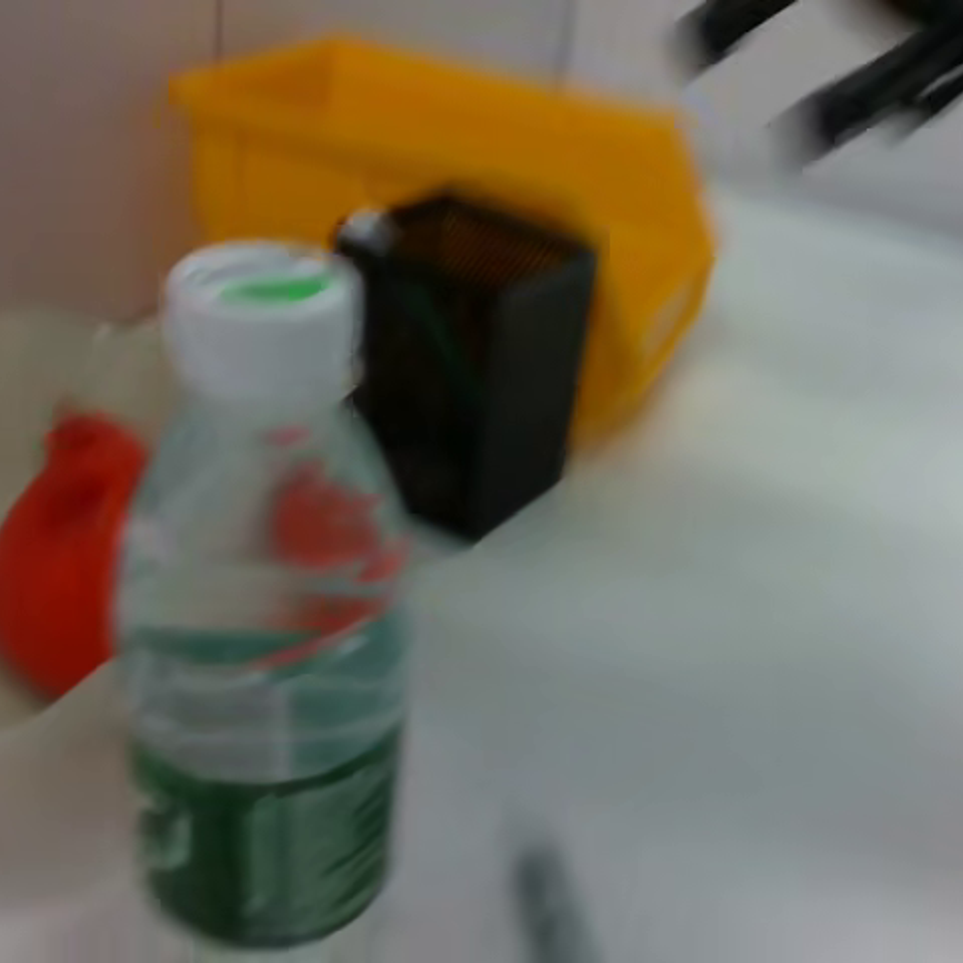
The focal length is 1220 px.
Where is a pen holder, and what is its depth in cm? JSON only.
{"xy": [476, 364], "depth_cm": 41.7}
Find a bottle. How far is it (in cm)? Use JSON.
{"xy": [265, 643], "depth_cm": 22.3}
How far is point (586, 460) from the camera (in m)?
0.536
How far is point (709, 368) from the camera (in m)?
0.635
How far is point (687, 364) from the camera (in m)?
0.637
